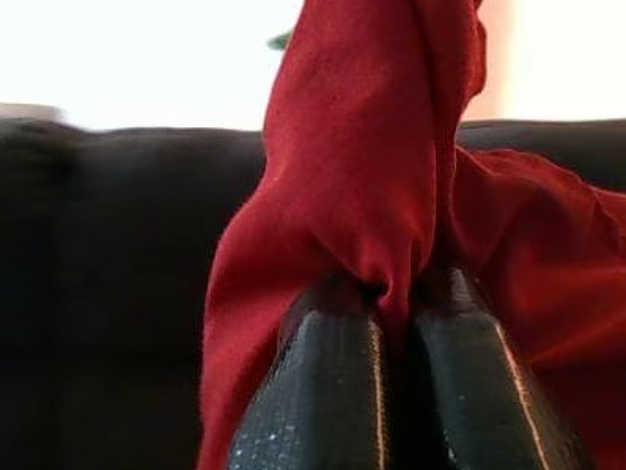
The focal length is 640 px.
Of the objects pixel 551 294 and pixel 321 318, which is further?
pixel 551 294

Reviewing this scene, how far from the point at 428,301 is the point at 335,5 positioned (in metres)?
0.047

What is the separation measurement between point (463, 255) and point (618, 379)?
32 millimetres

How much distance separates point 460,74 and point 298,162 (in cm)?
2.6

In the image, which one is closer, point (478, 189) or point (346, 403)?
point (346, 403)

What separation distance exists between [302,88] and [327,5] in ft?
0.043

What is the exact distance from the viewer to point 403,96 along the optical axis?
8.8 centimetres

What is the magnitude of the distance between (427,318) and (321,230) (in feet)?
0.070

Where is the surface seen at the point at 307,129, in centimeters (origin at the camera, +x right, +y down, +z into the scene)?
(-0.1, -1.5, 9.4)

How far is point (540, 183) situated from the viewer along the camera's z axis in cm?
11.4

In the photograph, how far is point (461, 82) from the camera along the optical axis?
9.0 centimetres

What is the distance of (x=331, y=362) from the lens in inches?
2.56

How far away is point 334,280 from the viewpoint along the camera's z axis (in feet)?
0.269

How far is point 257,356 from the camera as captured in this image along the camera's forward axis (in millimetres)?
101

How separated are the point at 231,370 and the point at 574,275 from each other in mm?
60

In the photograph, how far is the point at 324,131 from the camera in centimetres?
9.1

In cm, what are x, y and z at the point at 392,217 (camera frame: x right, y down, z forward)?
(1.0, -0.2, 8.3)

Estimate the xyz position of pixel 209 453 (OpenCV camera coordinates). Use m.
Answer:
(-0.017, 0.037, 0.107)

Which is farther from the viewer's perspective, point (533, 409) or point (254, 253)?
point (254, 253)

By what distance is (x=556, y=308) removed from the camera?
0.104 metres

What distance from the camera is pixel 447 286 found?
8.1cm
